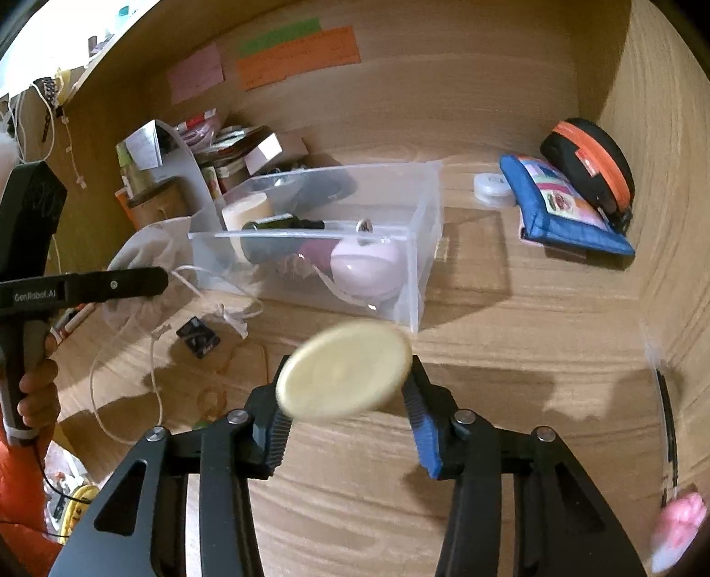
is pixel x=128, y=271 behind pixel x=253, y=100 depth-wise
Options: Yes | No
No
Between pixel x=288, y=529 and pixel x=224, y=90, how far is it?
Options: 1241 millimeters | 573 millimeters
573 millimeters
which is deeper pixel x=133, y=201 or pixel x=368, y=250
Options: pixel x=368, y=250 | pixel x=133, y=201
pixel x=133, y=201
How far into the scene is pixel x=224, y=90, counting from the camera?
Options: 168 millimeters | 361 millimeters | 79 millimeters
361 millimeters
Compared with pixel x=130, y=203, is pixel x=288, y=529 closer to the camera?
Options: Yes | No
Yes
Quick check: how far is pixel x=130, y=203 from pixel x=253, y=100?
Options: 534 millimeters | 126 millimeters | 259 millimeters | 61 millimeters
259 millimeters
